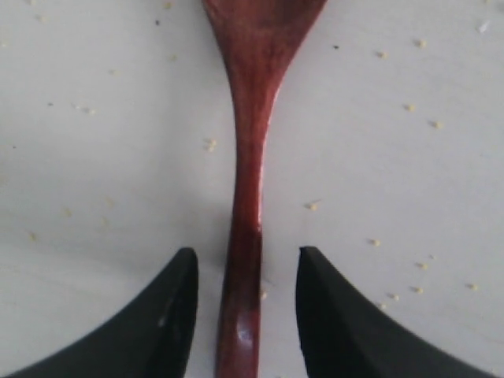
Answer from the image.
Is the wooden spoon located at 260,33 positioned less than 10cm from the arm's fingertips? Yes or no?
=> yes
